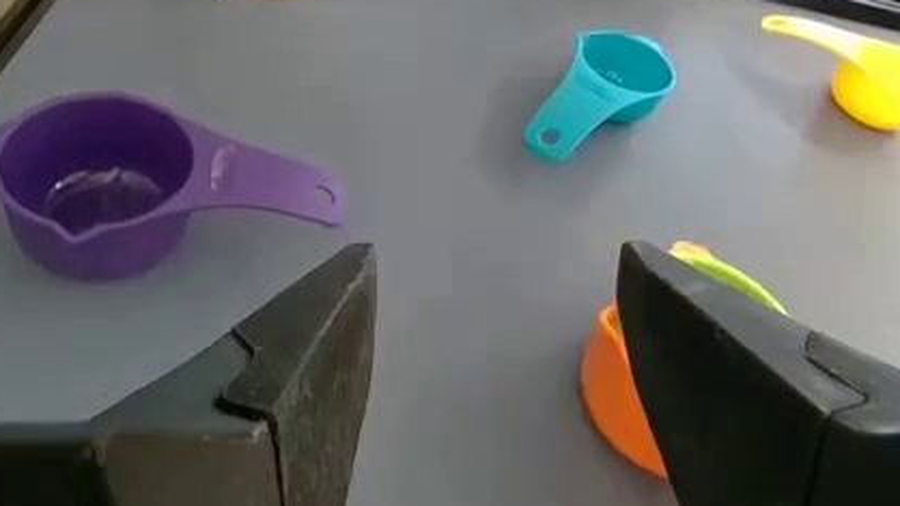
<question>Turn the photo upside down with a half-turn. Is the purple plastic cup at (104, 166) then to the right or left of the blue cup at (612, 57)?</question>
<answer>Right.</answer>
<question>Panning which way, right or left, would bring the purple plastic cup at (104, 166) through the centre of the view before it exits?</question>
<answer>Left.</answer>
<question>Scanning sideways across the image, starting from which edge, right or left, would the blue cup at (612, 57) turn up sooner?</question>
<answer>Right.</answer>
